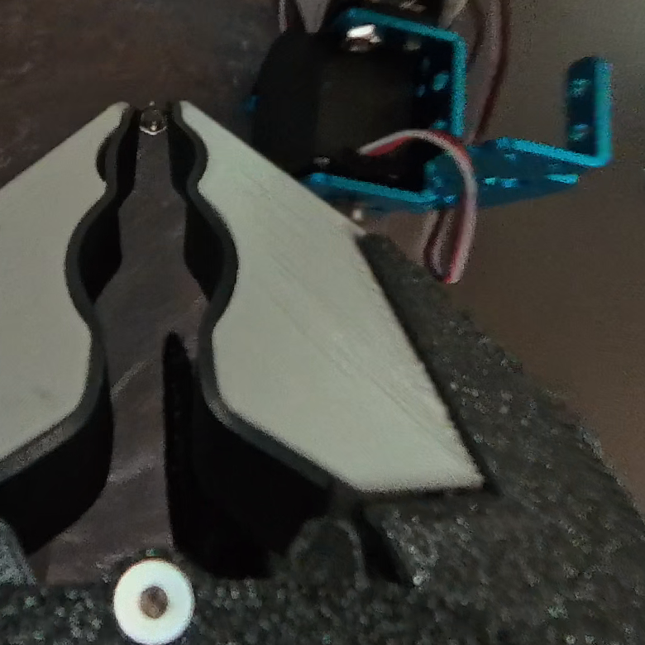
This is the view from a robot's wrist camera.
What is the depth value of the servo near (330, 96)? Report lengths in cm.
13 centimeters

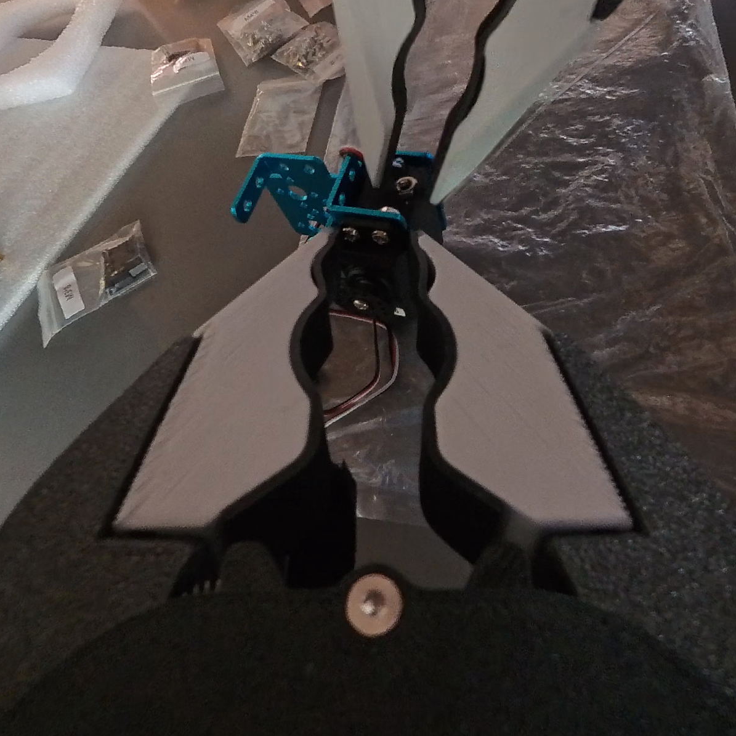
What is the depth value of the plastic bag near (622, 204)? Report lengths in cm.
18 centimeters

